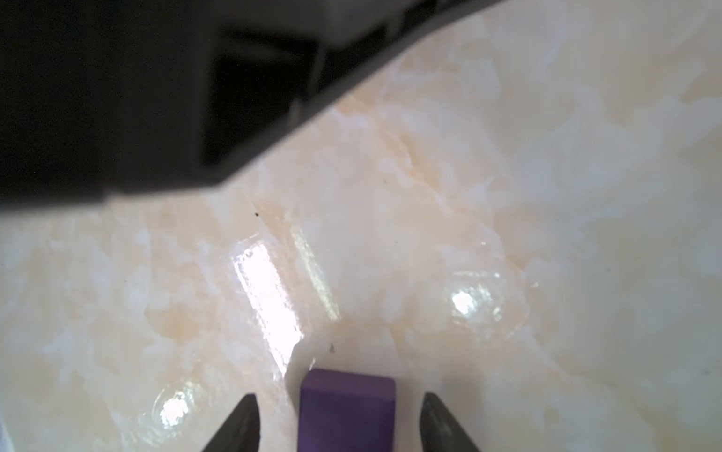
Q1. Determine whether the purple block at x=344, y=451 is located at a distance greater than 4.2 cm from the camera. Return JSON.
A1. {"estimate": true}

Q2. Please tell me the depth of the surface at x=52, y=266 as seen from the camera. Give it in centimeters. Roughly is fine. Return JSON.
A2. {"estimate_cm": 12}

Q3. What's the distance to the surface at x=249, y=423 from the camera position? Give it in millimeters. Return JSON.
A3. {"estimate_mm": 87}

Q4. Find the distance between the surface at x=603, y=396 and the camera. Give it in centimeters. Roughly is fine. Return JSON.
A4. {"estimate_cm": 10}

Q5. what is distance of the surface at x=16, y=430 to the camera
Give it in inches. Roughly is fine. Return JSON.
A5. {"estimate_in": 5}

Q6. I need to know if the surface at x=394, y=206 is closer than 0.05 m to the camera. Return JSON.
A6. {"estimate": false}

